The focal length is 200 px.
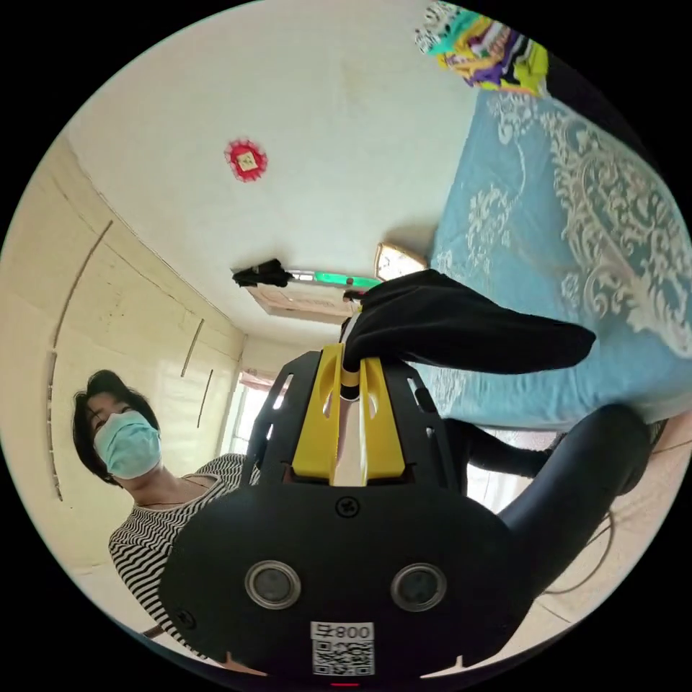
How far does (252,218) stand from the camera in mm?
1038

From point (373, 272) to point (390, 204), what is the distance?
1.896ft

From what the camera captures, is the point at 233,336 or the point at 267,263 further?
the point at 233,336

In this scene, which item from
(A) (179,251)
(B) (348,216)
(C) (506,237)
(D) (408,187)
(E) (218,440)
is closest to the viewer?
(C) (506,237)

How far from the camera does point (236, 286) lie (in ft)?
6.244

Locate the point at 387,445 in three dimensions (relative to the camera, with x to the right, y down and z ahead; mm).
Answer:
(14, 33, 66)

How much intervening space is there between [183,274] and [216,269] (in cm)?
60.7

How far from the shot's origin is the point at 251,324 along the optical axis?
286.9cm

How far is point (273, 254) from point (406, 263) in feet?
3.193

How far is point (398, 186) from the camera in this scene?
71.7cm

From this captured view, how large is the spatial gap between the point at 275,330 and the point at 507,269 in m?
2.976

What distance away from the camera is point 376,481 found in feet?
0.193

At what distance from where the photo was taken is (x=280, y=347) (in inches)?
131.40

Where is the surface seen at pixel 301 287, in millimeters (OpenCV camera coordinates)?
(-390, -541, 1633)

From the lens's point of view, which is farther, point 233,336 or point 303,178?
point 233,336

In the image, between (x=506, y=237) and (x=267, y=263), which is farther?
(x=267, y=263)

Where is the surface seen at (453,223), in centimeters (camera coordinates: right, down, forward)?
(42.6, -52.2, 66.0)

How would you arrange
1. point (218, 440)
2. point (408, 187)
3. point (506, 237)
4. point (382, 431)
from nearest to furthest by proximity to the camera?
point (382, 431)
point (506, 237)
point (408, 187)
point (218, 440)

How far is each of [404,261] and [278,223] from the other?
80.2cm

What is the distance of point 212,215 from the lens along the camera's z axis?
1010mm

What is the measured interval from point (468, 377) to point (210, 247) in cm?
194.4

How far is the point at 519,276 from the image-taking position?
295mm

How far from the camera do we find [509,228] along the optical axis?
1.022 feet
